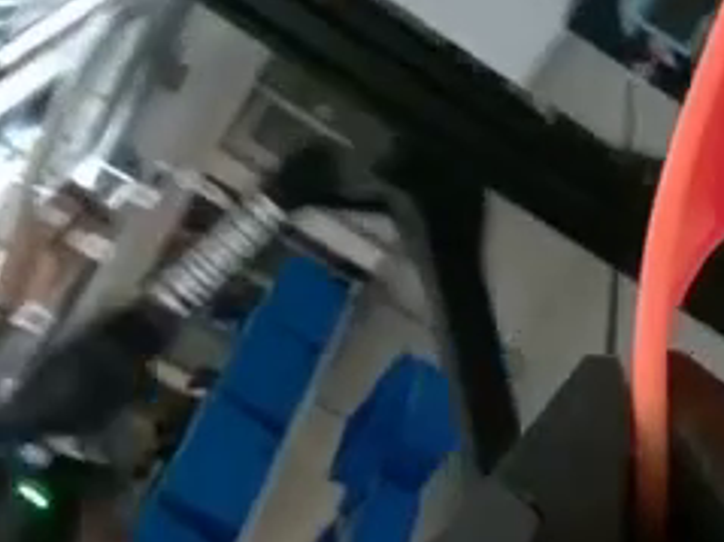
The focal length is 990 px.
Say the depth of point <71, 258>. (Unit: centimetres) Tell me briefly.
Point <71, 258> appears at a camera distance of 349.3 cm.
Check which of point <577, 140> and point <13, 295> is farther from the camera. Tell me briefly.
From the camera's viewpoint, the farther of point <577, 140> and point <13, 295> is point <13, 295>.
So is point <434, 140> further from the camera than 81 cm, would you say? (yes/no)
no
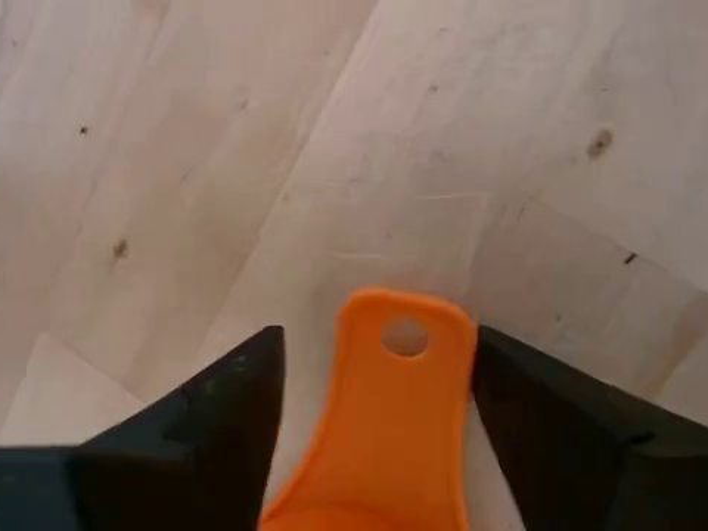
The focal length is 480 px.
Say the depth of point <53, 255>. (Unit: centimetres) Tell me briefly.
Point <53, 255> appears at a camera distance of 11.3 cm.
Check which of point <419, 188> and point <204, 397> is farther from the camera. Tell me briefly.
From the camera's viewpoint, the farther of point <419, 188> and point <204, 397> is point <419, 188>.
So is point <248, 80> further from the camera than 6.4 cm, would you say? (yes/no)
yes
